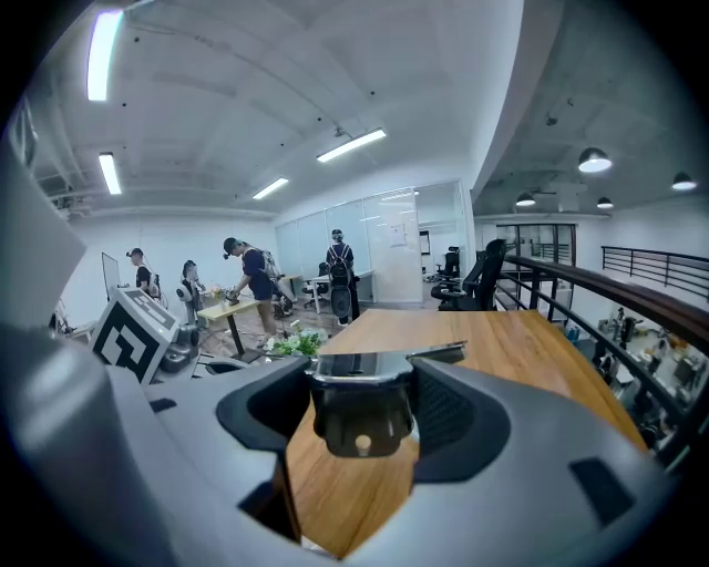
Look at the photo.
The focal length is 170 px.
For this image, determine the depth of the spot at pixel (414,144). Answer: about 2.60 meters
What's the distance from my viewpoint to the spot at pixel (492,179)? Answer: about 3.52 meters
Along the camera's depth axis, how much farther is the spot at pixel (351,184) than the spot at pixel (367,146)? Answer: about 0.69 meters
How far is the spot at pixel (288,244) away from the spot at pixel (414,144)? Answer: about 4.00 meters
